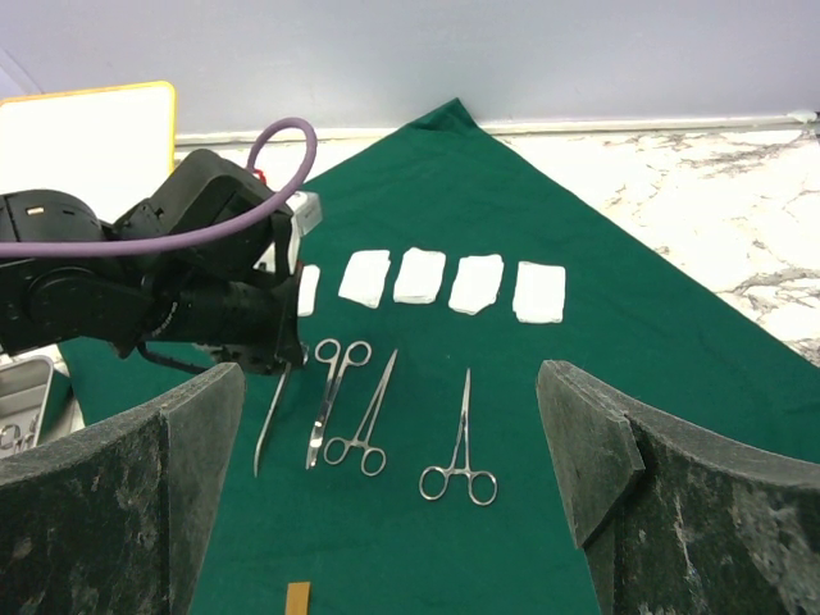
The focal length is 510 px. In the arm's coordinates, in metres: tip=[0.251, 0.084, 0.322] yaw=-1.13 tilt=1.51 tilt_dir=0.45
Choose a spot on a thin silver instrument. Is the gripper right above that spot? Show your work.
Thin silver instrument: pixel (268, 420)
Where the gripper would land: (476, 558)
Gap right in the picture ≈ -0.192 m
Gap up in the picture ≈ 0.132 m
Picture right, in the arm's axes = (cos(yaw), sin(yaw)) = (cos(-1.13), sin(-1.13)) = (0.427, -0.904)
Picture up, in the arm's axes = (-sin(yaw), cos(yaw)) = (0.904, 0.427)
Move = gap right × picture right + gap up × picture up = -0.192 × (0.427, -0.904) + 0.132 × (0.904, 0.427) = (0.037, 0.230) m
New position = tip + move = (0.251, 0.084) + (0.037, 0.230) = (0.288, 0.314) m
Distance to move = √(0.037² + 0.230²) = 0.233 m
Lined up (within 0.02 m)? 0.233 ≥ 0.02, so no
